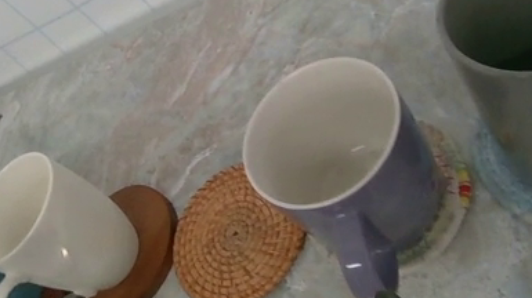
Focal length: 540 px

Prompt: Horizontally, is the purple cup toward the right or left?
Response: Right.

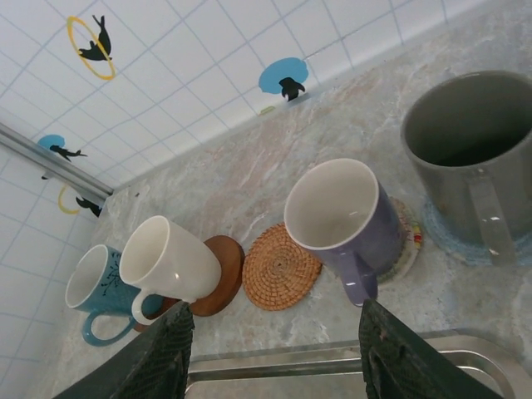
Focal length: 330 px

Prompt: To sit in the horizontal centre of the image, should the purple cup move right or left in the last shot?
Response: Left.

